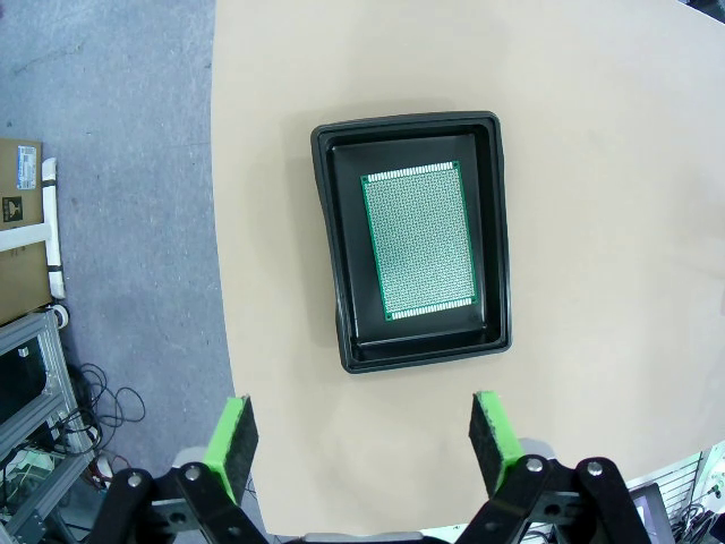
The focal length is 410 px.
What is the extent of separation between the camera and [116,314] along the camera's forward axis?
122.1 cm

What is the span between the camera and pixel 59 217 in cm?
113.8

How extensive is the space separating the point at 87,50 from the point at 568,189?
1499 millimetres

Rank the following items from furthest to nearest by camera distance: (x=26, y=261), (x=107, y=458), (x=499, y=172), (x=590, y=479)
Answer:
(x=107, y=458) → (x=26, y=261) → (x=499, y=172) → (x=590, y=479)

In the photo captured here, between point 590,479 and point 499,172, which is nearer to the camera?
point 590,479

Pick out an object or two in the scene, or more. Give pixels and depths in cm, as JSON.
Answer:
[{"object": "cardboard box", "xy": [24, 217], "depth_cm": 101.0}]

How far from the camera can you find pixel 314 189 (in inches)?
12.41

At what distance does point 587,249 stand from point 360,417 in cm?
26.0

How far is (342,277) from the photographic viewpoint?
305 millimetres

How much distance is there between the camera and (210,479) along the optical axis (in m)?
0.094

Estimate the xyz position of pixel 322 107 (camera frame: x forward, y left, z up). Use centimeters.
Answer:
(30.2, 3.2, 13.4)

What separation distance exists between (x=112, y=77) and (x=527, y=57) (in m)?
1.306

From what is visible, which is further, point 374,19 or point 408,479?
point 408,479

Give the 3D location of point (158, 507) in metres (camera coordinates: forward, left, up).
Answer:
(0.085, 0.053, -0.060)

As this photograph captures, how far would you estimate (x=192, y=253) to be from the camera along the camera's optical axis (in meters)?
1.186

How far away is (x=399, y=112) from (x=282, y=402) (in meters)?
0.268

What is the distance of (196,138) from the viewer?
3.643 ft

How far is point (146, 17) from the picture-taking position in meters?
1.010
